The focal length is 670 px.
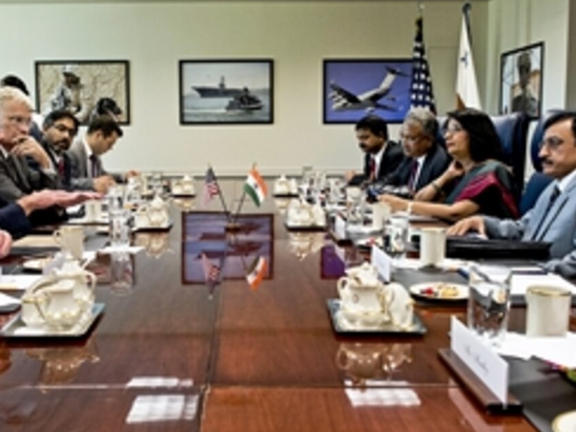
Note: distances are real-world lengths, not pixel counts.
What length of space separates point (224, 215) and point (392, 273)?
1357 millimetres

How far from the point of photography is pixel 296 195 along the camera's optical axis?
155 inches

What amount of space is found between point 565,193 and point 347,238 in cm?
70

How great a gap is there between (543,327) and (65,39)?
6480mm

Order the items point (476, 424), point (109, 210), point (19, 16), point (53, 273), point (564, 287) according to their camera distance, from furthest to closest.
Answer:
point (19, 16)
point (109, 210)
point (564, 287)
point (53, 273)
point (476, 424)

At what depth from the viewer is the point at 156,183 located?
3992mm

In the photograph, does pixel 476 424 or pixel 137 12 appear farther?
pixel 137 12

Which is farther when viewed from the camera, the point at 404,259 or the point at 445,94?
the point at 445,94

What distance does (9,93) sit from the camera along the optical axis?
3055mm

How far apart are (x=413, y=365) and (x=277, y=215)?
1.95m

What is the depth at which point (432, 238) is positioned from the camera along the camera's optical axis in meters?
1.84

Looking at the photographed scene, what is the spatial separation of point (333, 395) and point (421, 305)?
550 mm

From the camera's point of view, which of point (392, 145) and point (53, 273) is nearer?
point (53, 273)

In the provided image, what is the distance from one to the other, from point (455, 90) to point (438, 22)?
0.72 m

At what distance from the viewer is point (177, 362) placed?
43.1 inches

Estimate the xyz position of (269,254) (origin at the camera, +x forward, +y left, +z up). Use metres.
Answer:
(2.05, 0.06, -0.12)

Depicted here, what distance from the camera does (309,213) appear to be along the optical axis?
104 inches

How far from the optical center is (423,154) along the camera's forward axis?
403 cm

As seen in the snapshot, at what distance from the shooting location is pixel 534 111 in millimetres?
5951

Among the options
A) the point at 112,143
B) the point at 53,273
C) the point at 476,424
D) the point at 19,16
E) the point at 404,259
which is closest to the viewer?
the point at 476,424

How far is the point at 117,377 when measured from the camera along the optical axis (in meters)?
1.02

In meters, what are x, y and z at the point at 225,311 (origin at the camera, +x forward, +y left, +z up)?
(1.41, 0.13, -0.20)

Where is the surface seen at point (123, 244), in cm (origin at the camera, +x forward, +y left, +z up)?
(219, 54, -9)
